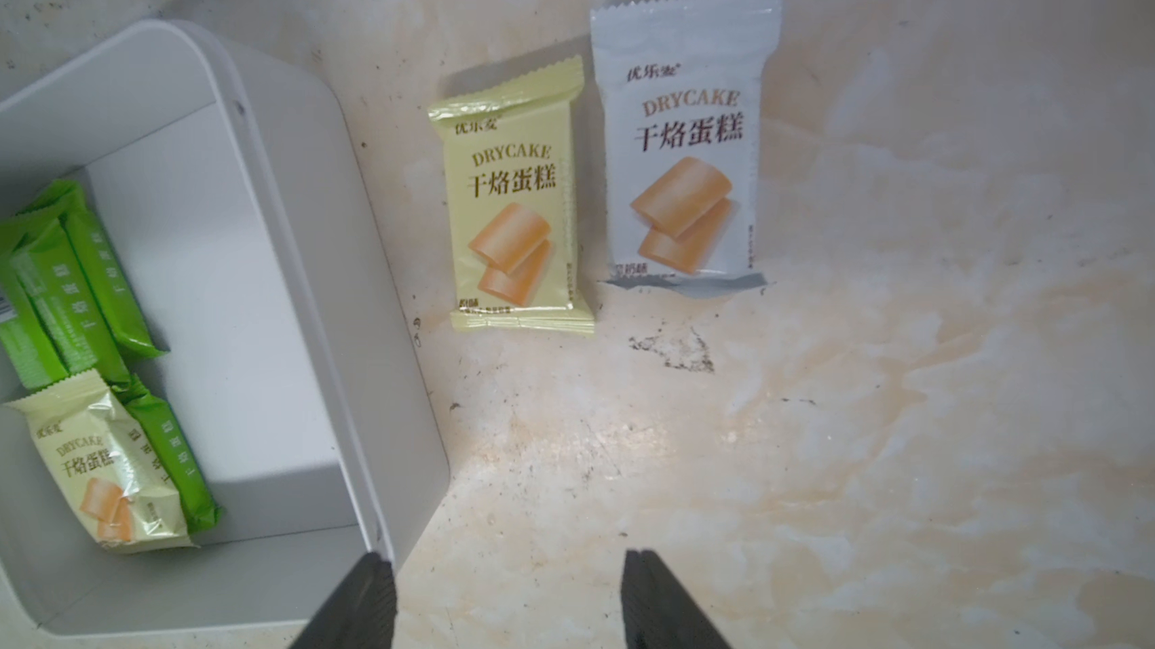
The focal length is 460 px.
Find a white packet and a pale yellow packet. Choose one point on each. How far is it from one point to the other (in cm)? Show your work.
White packet: pixel (680, 53), depth ≈ 13.8 cm
Pale yellow packet: pixel (96, 451), depth ≈ 19.8 cm
Offset across the image ≈ 26.6 cm
Depth offset = 19.8 − 13.8 = 6.0 cm
Total distance = √(offset across the image² + depth offset²) = √(26.6² + 6.0²) = 27.3 cm
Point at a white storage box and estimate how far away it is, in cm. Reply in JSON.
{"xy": [200, 135], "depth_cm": 19.2}
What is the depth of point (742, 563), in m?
0.175
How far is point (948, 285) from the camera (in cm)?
14.2
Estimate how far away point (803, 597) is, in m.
0.172
